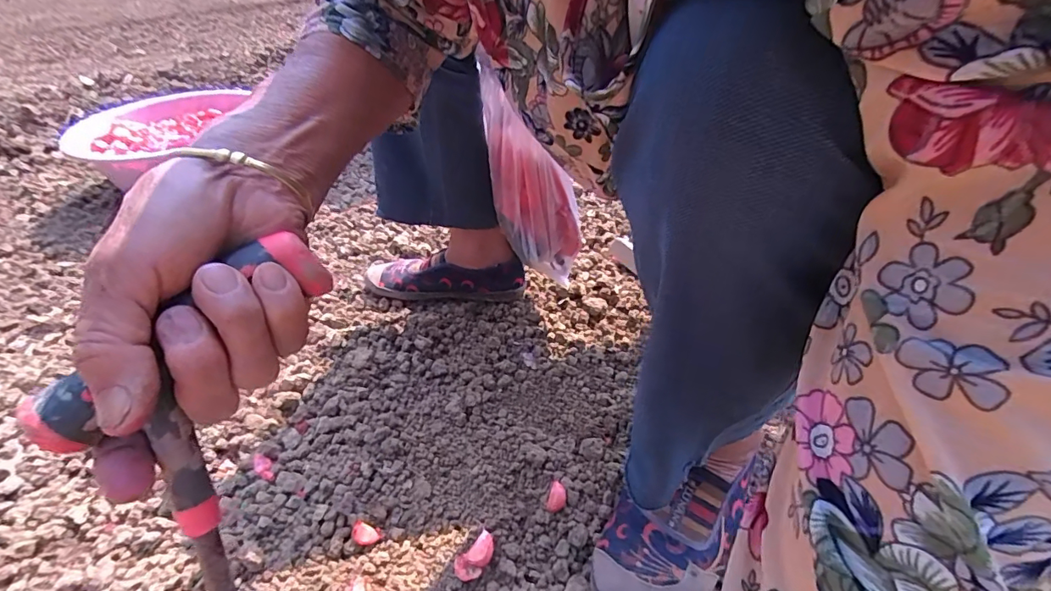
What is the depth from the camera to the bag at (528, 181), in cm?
56.8
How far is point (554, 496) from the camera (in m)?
0.44
